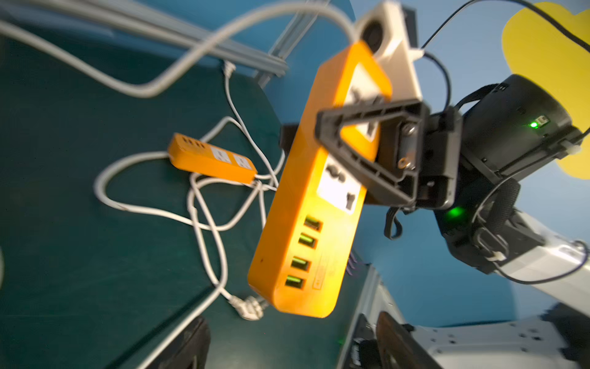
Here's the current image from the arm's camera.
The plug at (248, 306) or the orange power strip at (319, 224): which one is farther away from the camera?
the plug
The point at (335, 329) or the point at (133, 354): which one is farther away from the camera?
the point at (335, 329)
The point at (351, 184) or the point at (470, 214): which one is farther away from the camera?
the point at (470, 214)
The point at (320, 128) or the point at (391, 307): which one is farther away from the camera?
the point at (391, 307)
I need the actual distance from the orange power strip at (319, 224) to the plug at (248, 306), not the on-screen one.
roughly 266 mm
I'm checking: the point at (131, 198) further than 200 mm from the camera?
yes
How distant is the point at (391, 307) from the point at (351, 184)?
roughly 720 mm
